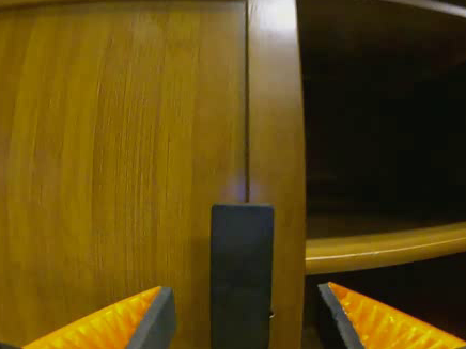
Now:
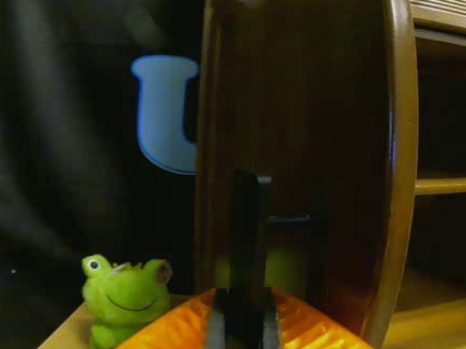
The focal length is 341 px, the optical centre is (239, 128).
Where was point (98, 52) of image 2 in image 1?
out of view
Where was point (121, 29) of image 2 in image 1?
out of view
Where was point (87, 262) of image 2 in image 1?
out of view
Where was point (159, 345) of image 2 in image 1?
on the gripper
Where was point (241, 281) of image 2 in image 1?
on the gripper
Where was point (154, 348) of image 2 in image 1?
on the gripper
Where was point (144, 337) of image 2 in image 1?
on the gripper
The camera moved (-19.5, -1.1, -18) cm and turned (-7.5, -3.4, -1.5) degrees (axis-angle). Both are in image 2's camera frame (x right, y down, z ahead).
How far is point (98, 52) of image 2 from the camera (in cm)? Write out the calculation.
Match in image 1: out of view, so can't triangulate
Depth ≈ 77.4 cm
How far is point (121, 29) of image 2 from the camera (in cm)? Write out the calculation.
Match in image 1: out of view, so can't triangulate
Depth ≈ 78.5 cm
